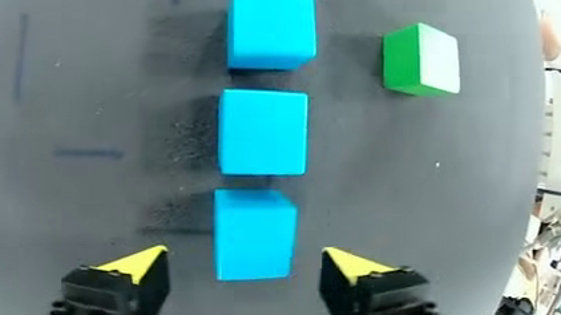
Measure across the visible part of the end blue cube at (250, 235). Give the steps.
True size ≈ 3.2 cm
Edge pixels: (213, 235), (295, 235)
Apparent size = 295 − 213 = 82 px
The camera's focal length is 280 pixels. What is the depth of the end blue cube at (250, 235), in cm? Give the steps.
Depth = focal length × true size / apparent size = 280 × 3.2 / 82 = 10.9 cm
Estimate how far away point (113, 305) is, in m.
0.064
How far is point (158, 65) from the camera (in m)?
0.117
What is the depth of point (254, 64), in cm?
10.9
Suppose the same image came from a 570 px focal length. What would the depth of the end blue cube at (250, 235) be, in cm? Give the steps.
Depth = focal length × true size / apparent size = 570 × 3.2 / 82 = 22.2 cm
